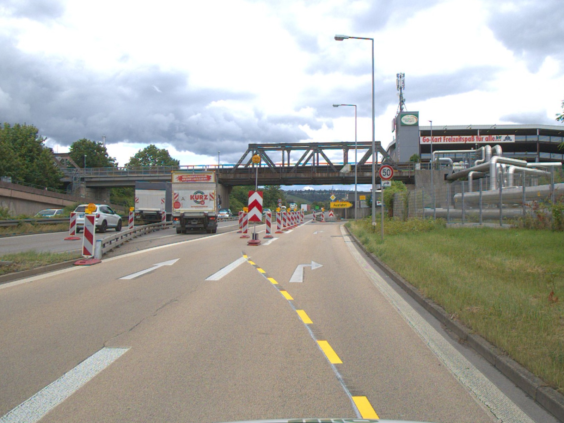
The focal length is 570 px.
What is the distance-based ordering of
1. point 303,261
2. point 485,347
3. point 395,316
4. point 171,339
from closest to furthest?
1. point 485,347
2. point 171,339
3. point 395,316
4. point 303,261

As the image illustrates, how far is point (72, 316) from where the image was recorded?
8270 mm

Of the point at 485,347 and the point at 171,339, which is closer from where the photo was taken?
the point at 485,347

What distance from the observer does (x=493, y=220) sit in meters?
27.1

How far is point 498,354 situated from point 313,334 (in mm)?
2253

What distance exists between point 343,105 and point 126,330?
50.9 metres

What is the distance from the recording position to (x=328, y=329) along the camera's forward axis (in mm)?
7345

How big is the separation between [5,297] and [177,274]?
427 cm

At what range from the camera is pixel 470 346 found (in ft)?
21.0

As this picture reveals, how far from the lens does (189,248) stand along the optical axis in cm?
2151

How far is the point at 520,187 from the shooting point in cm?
2409

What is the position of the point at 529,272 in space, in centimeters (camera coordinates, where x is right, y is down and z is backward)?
(542, 126, -1225)

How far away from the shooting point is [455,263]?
13.3 metres

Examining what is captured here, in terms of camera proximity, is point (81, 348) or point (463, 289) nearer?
point (81, 348)

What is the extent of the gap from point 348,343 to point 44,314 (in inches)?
176

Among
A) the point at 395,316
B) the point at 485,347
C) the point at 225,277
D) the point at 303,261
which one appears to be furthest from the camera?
the point at 303,261

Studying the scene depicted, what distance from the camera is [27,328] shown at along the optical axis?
737 centimetres

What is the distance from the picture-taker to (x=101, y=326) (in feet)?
24.5

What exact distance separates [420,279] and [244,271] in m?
4.79

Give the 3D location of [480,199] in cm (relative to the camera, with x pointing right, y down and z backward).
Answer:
(1013, -59, -2863)

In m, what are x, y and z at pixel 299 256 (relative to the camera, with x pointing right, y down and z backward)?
(0.58, 1.40, -18.41)

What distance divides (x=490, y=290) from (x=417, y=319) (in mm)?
1830
